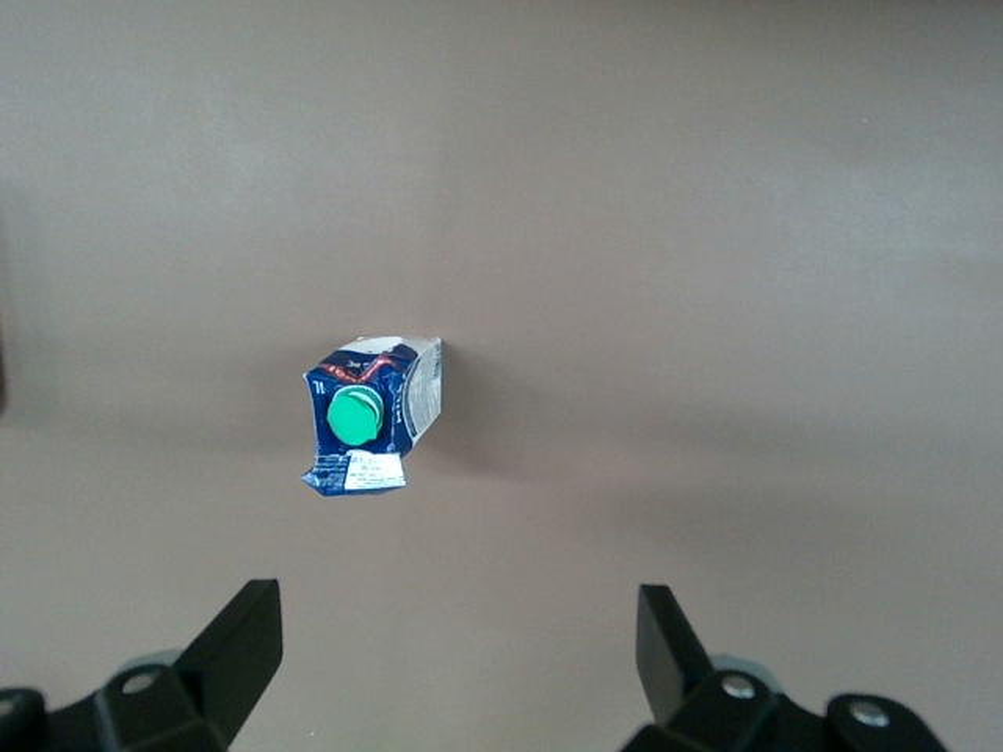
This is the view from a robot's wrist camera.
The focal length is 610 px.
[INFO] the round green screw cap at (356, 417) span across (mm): 33
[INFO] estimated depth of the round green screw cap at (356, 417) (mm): 352
